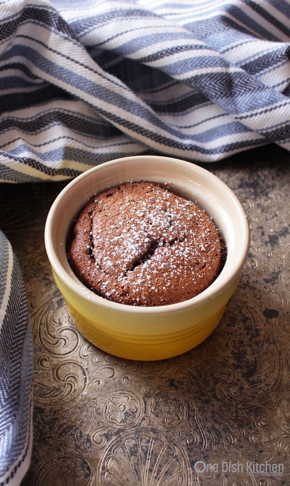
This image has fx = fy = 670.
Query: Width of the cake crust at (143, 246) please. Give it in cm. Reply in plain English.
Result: Edge to edge, the cake crust at (143, 246) spans 7.1 cm.
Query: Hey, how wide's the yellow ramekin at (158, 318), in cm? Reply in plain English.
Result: The breadth of the yellow ramekin at (158, 318) is about 9.6 cm.
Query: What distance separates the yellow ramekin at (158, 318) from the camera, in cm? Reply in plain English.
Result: Seen from the camera, the yellow ramekin at (158, 318) lies at a depth of 29.1 cm.
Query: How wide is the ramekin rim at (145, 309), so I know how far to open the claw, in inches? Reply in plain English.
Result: In reality, the ramekin rim at (145, 309) is 3.5 in wide.
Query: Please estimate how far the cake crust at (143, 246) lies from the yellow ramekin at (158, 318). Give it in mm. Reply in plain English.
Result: Going straight from the cake crust at (143, 246) to the yellow ramekin at (158, 318) covers 41 mm.
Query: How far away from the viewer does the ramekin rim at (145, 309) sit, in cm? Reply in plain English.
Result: The distance from the camera to the ramekin rim at (145, 309) is 28.8 cm.
